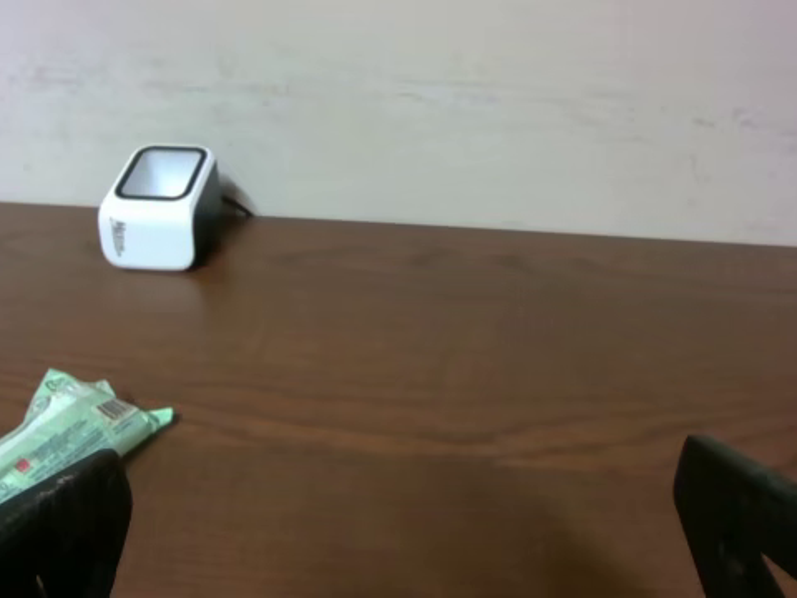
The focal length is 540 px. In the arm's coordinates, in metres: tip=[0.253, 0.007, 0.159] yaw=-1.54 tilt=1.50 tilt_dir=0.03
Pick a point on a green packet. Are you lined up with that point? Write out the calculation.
Green packet: at (80, 422)
Going straight down, the gripper lands: below the image
Offset right in the image ~ -0.167 m
Offset up in the image ~ 0.157 m
Image right, in the arm's axes = (cos(yaw), sin(yaw)) = (cos(-1.54), sin(-1.54)) = (0.031, -1.000)
Image up, in the arm's axes = (-sin(yaw), cos(yaw)) = (1.000, 0.031)
Move = offset right * image right + offset up * image up = -0.167 * (0.031, -1.000) + 0.157 * (1.000, 0.031) = (0.152, 0.172) m
Goal = tip + move = (0.253, 0.007) + (0.152, 0.172) = (0.405, 0.179) m
Distance to move = sqrt(0.152**2 + 0.172**2) = 0.230 m
Lined up (within 0.02 m)? 0.230 >= 0.02, so no
